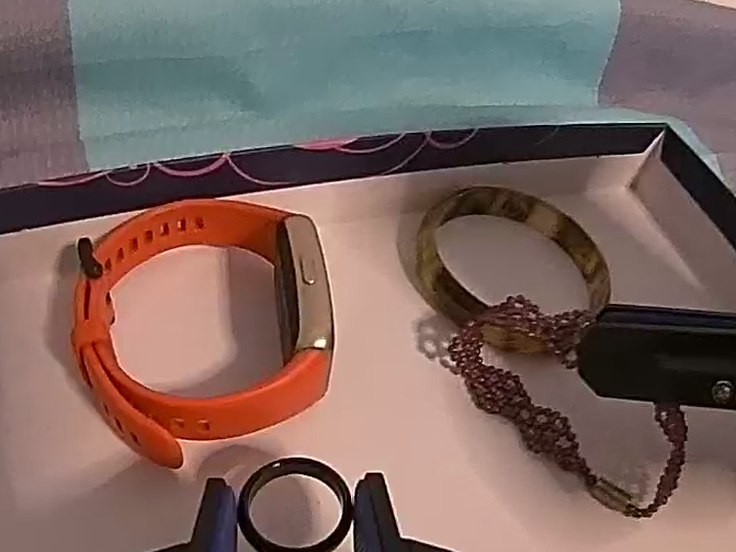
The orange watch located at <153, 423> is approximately 0.060 m in width.
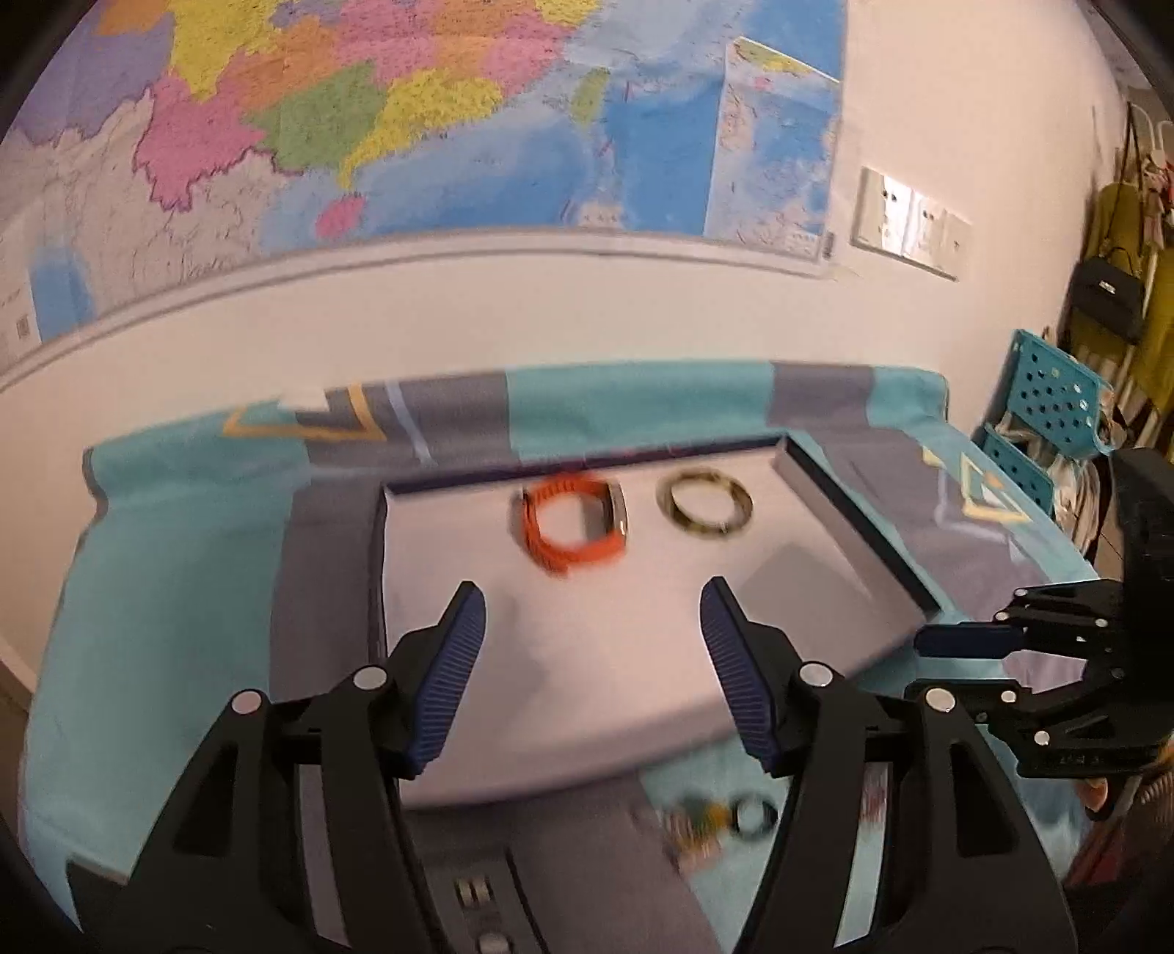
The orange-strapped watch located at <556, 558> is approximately 0.061 m in width.
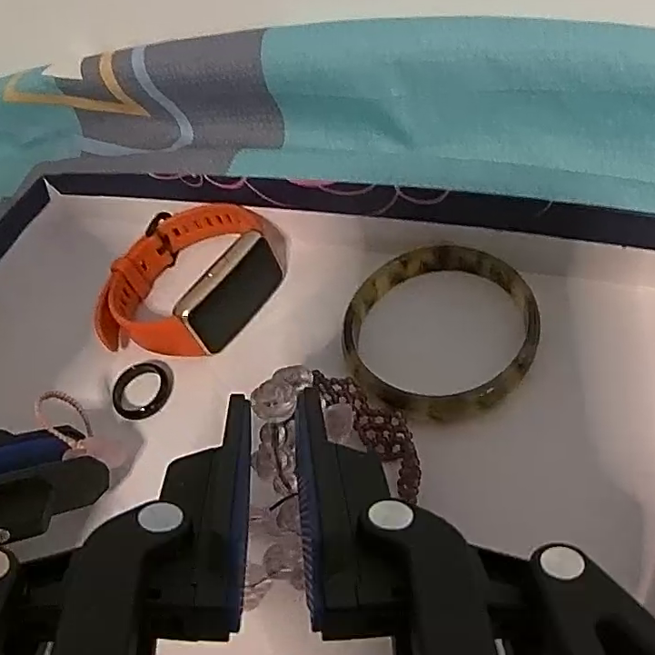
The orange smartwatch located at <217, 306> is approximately 0.066 m in width.
